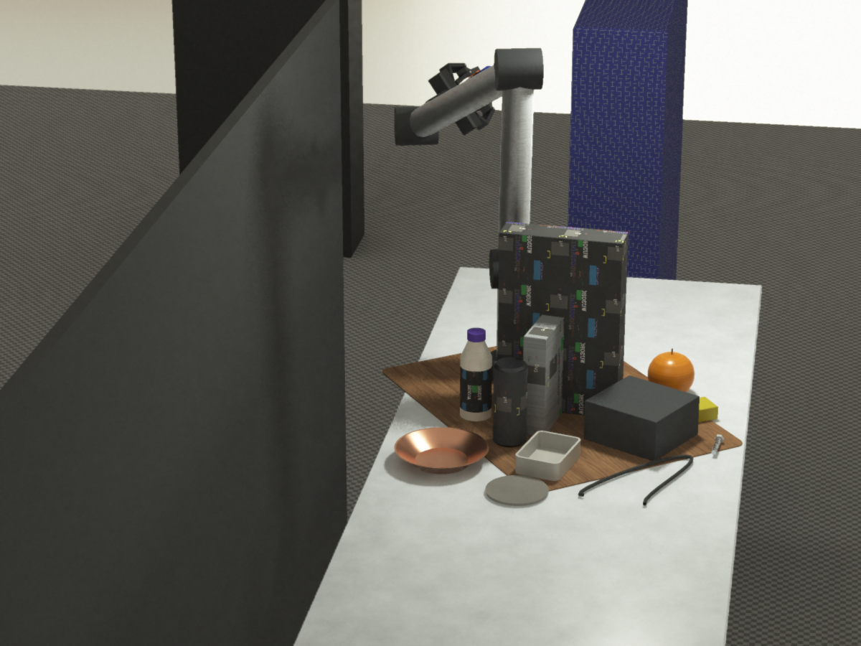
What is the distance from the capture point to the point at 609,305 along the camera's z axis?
3642mm

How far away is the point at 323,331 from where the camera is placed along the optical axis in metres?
4.253

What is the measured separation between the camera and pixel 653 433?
11.651 ft

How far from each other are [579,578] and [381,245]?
3.791m

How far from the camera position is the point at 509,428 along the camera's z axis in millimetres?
3597

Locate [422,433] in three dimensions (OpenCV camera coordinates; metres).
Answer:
(-0.012, 0.173, 3.618)

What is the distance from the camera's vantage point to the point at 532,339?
359.2 centimetres

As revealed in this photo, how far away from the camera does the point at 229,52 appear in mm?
6679

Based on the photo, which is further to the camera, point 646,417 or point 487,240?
point 487,240

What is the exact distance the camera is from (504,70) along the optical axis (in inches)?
141.58

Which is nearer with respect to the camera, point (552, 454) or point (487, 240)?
point (552, 454)

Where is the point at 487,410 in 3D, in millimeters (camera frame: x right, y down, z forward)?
(91, 139, 3705)

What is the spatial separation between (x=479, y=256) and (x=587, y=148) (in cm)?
226.6

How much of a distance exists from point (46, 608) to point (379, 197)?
468.0 centimetres

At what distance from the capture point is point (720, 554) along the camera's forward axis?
329.4 cm

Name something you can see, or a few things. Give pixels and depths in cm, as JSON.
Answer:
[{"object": "plate", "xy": [441, 449], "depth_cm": 360.2}]

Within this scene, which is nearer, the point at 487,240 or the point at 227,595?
the point at 227,595

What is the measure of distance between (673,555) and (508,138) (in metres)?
0.758
